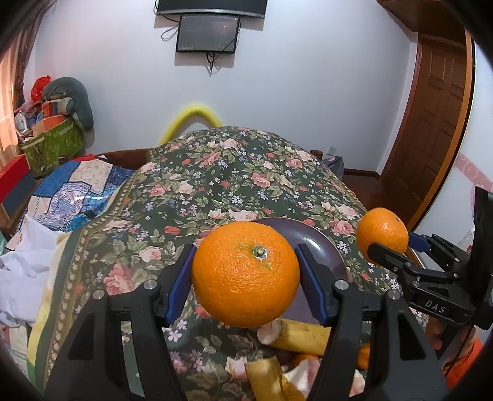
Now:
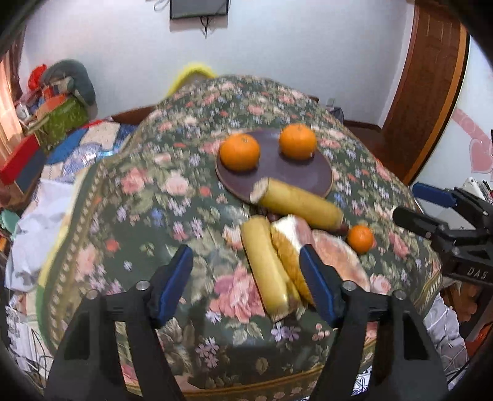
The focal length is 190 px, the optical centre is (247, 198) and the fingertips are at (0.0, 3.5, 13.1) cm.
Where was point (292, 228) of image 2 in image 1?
[304, 376]
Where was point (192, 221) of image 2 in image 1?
[190, 353]
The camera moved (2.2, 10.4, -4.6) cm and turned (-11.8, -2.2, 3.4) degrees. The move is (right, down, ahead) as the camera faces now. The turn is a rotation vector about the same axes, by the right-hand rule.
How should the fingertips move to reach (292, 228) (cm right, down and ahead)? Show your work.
In image 1: (304, 376)
Lens distortion: too large to triangulate
Depth by eye ≈ 17.9 cm
Right of the camera ≈ 4.4 cm
Down from the camera ≈ 2.9 cm
From the fingertips = (right, down, depth) - fingertips = (4.4, 2.9, 17.9) - (0.0, 3.5, 13.1) = (4.4, -0.6, 4.8) cm
Is that point where the fingertips would close? no
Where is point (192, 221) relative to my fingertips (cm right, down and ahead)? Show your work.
In image 1: (190, 353)
Lens distortion: too large to triangulate
Depth by eye ≈ 22.7 cm
Right of the camera ≈ -6.8 cm
Down from the camera ≈ 2.8 cm
From the fingertips = (right, down, depth) - fingertips = (-6.8, 2.8, 22.7) - (0.0, 3.5, 13.1) = (-6.8, -0.7, 9.6) cm
Is that point where the fingertips would close? no
